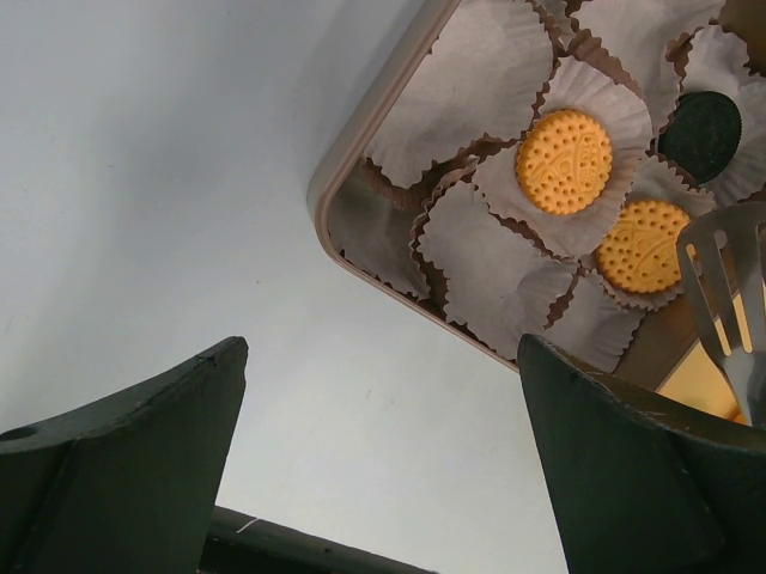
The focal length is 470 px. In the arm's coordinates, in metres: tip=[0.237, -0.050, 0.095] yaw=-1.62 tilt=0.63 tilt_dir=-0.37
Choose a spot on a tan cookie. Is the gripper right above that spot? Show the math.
Tan cookie: at (565, 154)
Where the gripper would land: (343, 277)
Error right in the image ≈ 0.105 m
Error up in the image ≈ 0.057 m
Image right, in the arm's axes = (cos(yaw), sin(yaw)) = (cos(-1.62), sin(-1.62)) = (-0.049, -0.999)
Image up, in the arm's axes = (-sin(yaw), cos(yaw)) = (0.999, -0.049)
Move = error right * image right + error up * image up = 0.105 * (-0.049, -0.999) + 0.057 * (0.999, -0.049) = (0.052, -0.108) m
New position = tip + move = (0.237, -0.050) + (0.052, -0.108) = (0.289, -0.158) m
Length of the move = sqrt(0.052^2 + (-0.108)^2) = 0.120 m
Lined up (within 0.02 m)? 0.120 >= 0.02, so no
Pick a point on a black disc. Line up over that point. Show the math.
Black disc: at (700, 140)
Where the gripper would land: (343, 277)
Error right in the image ≈ 0.180 m
Error up in the image ≈ 0.065 m
Image right, in the arm's axes = (cos(yaw), sin(yaw)) = (cos(-1.62), sin(-1.62)) = (-0.049, -0.999)
Image up, in the arm's axes = (-sin(yaw), cos(yaw)) = (0.999, -0.049)
Move = error right * image right + error up * image up = 0.180 * (-0.049, -0.999) + 0.065 * (0.999, -0.049) = (0.056, -0.183) m
New position = tip + move = (0.237, -0.050) + (0.056, -0.183) = (0.293, -0.233) m
Length of the move = sqrt(0.056^2 + (-0.183)^2) = 0.191 m
Lined up to begin with (within 0.02 m)? 0.191 >= 0.02, so no
